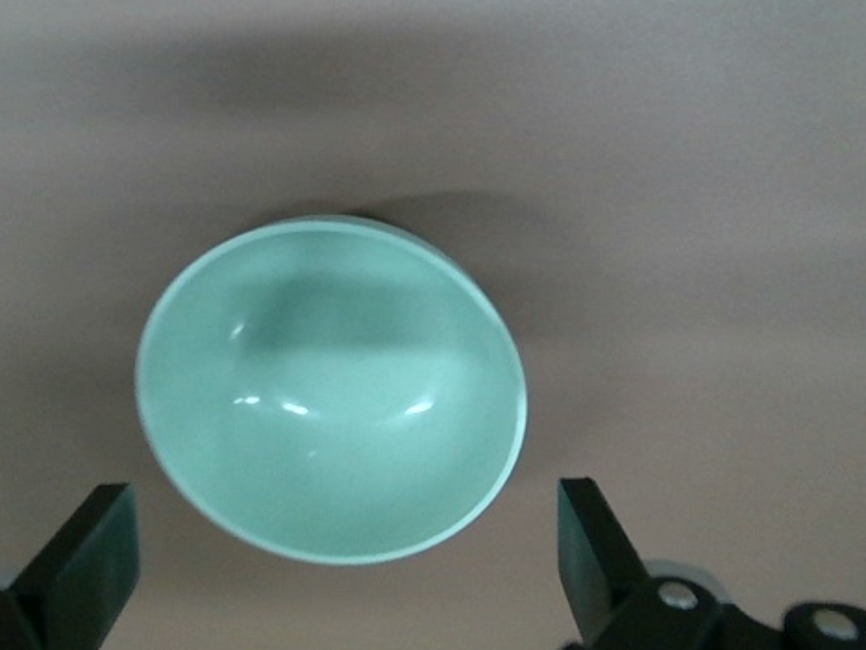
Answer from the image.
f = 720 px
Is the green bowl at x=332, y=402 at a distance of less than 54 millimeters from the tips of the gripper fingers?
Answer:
No
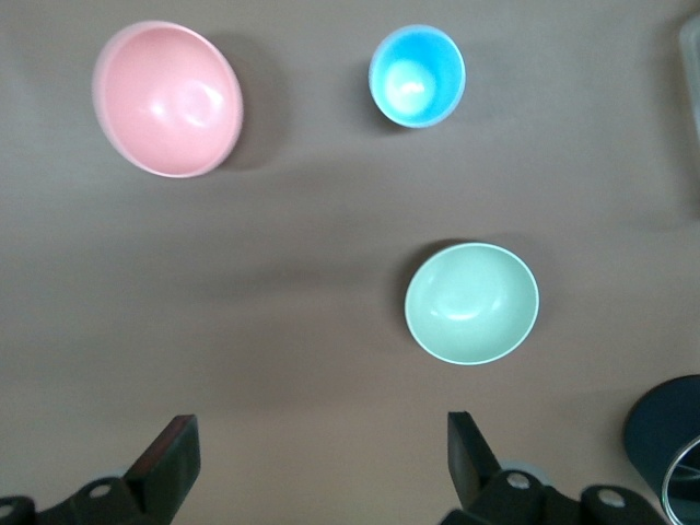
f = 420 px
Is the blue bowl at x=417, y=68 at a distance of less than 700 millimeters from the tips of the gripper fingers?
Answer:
Yes
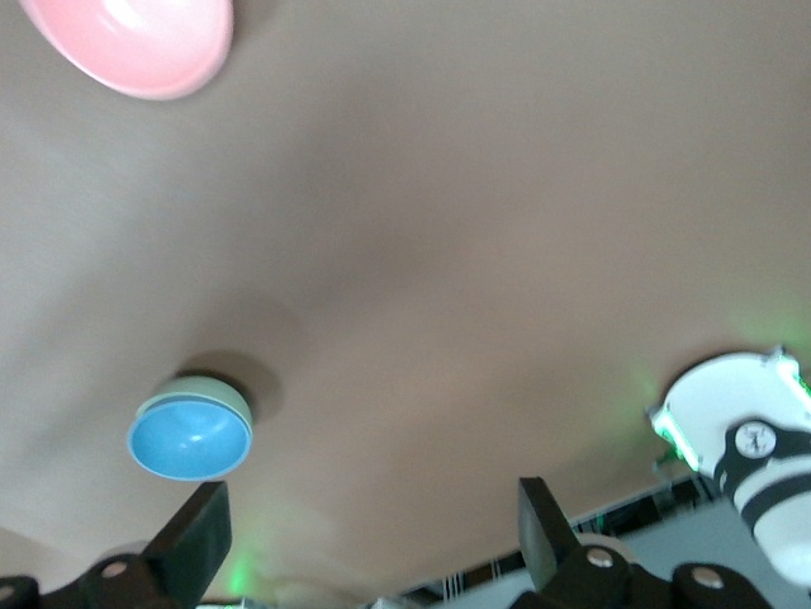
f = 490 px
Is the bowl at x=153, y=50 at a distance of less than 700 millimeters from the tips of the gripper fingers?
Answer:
Yes
